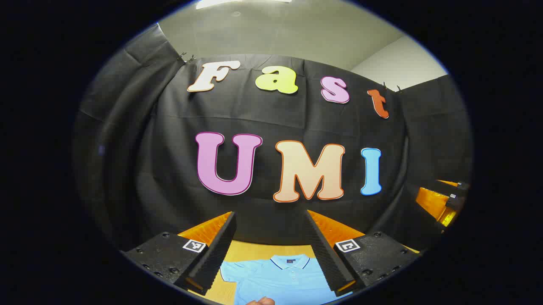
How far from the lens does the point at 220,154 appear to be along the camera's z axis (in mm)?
543

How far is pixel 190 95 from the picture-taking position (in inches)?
23.40

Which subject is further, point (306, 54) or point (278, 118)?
point (306, 54)

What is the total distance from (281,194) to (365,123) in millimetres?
616

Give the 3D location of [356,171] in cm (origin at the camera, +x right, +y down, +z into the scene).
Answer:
(40.3, 9.0, 54.8)

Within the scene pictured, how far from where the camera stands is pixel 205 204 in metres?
0.53

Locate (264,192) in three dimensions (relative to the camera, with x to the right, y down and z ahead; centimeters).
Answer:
(-2.9, 17.8, 53.2)

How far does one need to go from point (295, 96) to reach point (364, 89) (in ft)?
1.78

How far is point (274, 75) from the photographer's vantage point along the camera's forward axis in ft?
2.18

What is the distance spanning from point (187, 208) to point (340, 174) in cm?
74.7

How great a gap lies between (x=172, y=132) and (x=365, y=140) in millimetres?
990

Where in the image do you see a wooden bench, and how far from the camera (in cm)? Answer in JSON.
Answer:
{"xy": [248, 252], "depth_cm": 44.9}

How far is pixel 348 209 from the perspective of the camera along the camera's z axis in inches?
20.92

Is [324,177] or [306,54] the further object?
[306,54]

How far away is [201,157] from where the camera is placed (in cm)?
53.4

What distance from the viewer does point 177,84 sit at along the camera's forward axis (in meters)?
0.60

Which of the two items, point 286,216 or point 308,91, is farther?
point 308,91

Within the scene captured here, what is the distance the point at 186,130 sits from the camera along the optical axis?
55.2 centimetres

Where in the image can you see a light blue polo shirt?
(275,279)
